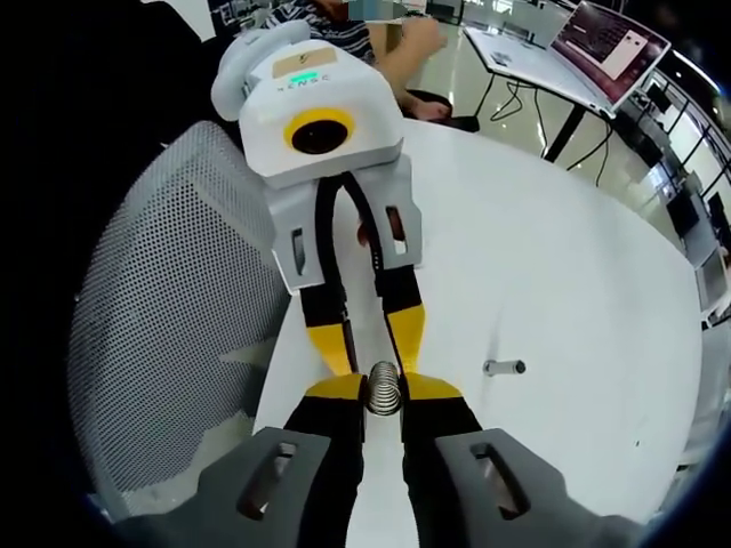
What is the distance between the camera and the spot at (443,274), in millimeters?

Around 244 mm.

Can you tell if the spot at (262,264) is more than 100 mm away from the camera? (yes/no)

yes

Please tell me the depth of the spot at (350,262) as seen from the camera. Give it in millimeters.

Looks like 252 mm.

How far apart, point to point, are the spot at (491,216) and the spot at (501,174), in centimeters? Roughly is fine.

9 cm

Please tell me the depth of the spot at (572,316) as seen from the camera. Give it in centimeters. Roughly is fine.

Around 22 cm.

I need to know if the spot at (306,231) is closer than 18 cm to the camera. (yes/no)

yes

